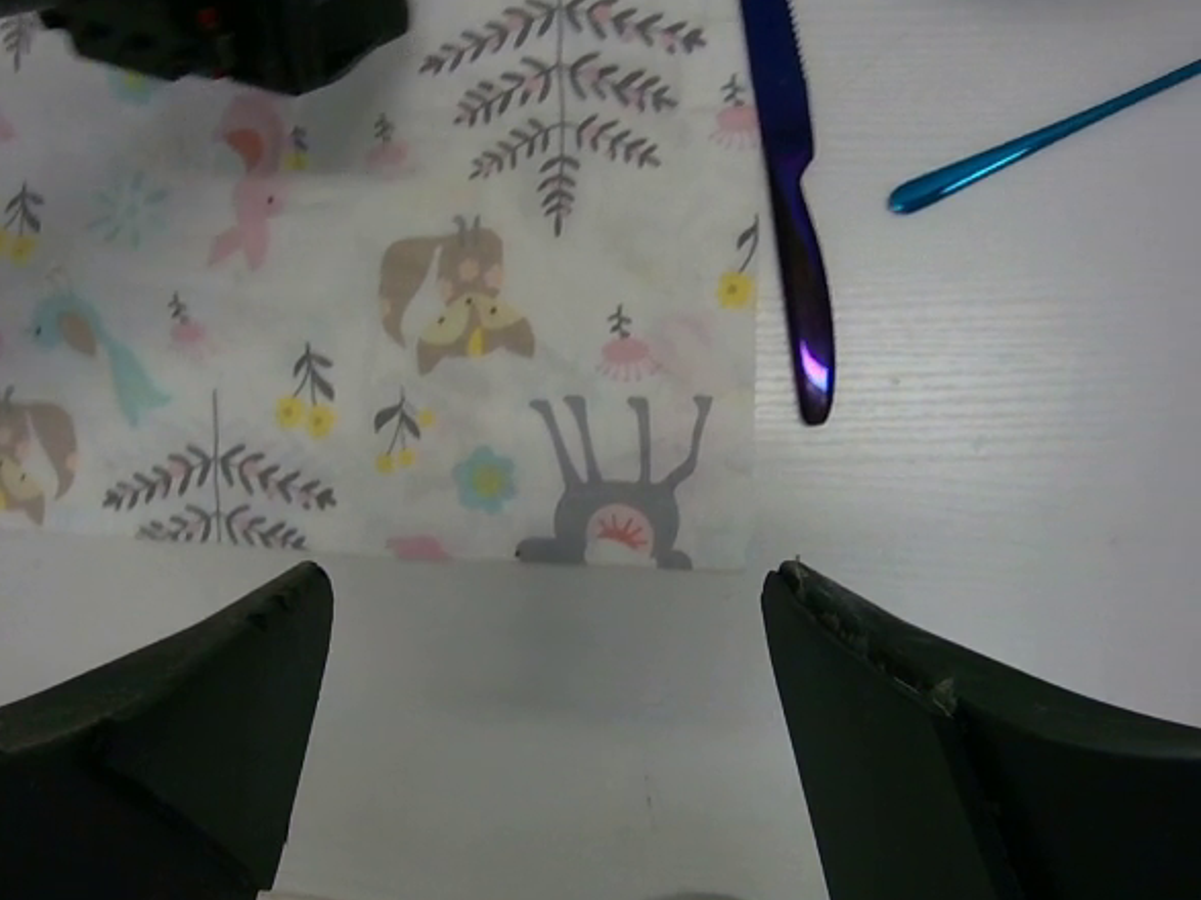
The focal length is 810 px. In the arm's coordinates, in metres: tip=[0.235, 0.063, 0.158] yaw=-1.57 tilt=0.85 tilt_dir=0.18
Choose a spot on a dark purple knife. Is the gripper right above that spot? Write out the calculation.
Dark purple knife: at (766, 13)
Spot straight below the gripper: (636, 507)
Offset right in the picture ≈ 0.051 m
Offset up in the picture ≈ 0.187 m
Picture right, in the arm's axes = (cos(yaw), sin(yaw)) = (cos(-1.57), sin(-1.57)) = (0.001, -1.000)
Picture up, in the arm's axes = (-sin(yaw), cos(yaw)) = (1.000, 0.001)
Move = offset right × picture right + offset up × picture up = 0.051 × (0.001, -1.000) + 0.187 × (1.000, 0.001) = (0.187, -0.051) m
Target = tip + move = (0.235, 0.063) + (0.187, -0.051) = (0.422, 0.012) m
Length of the move = √(0.187² + (-0.051)²) = 0.194 m
Lined up (within 0.02 m)? 0.194 ≥ 0.02, so no
